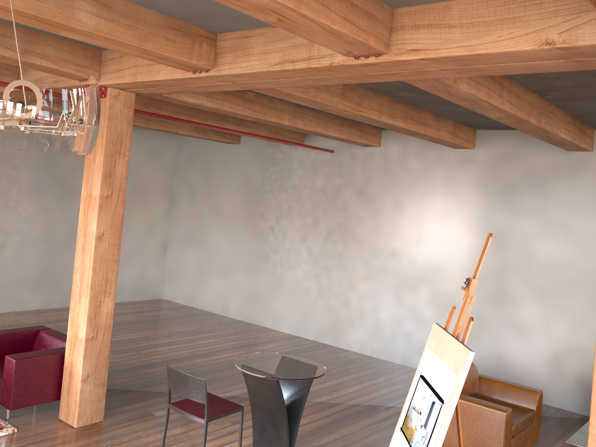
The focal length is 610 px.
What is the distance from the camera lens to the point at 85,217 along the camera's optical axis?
557 cm

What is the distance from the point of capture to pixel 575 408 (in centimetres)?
755

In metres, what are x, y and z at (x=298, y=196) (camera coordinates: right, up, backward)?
(0.01, 0.45, -10.18)

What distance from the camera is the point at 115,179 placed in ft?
18.3

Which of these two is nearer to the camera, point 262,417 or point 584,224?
point 262,417

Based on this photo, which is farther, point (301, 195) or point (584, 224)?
point (301, 195)

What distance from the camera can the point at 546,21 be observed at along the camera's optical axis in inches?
118

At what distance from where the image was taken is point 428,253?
8.74m

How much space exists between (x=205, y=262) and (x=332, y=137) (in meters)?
4.24

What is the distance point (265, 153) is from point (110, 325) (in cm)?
552

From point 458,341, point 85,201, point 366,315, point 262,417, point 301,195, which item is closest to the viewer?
point 458,341

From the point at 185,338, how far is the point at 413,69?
6.57 m

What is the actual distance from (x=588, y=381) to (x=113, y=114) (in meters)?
6.17

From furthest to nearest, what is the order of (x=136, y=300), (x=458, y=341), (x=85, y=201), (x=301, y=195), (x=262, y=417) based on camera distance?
(x=136, y=300)
(x=301, y=195)
(x=85, y=201)
(x=262, y=417)
(x=458, y=341)

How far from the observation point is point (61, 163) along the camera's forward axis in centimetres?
1016

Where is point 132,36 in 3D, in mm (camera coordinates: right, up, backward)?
(-1067, 1208, -3835)

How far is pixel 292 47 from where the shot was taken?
398 cm

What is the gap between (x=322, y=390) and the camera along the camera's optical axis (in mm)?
7398

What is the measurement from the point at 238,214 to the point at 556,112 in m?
6.17

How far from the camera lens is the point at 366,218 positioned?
936 centimetres

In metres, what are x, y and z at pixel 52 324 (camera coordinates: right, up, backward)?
(-3.71, -1.52, -9.25)

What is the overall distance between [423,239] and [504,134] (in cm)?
182
